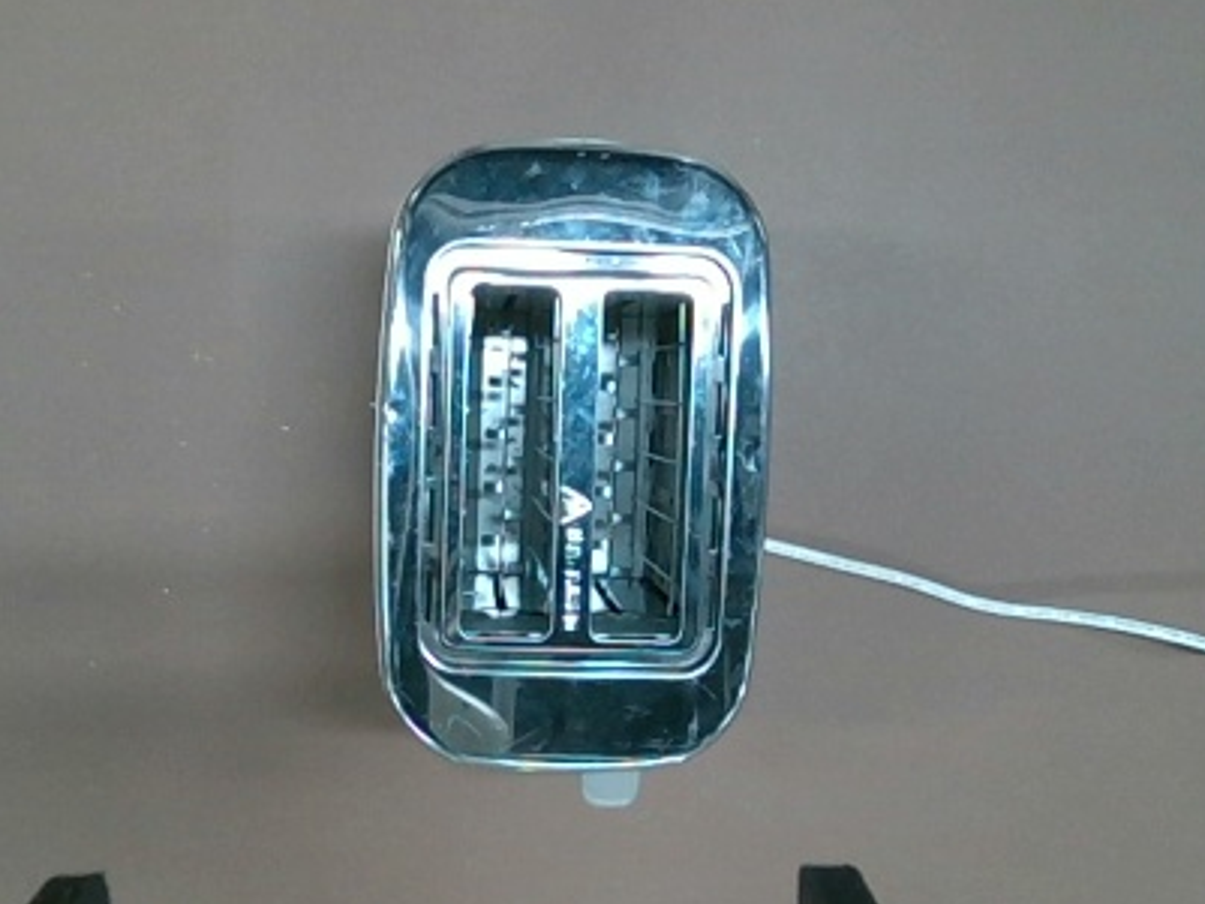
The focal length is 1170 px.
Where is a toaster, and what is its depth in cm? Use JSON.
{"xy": [575, 464], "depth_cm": 45.4}
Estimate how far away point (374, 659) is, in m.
0.64
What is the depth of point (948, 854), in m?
0.67
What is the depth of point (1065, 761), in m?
0.67
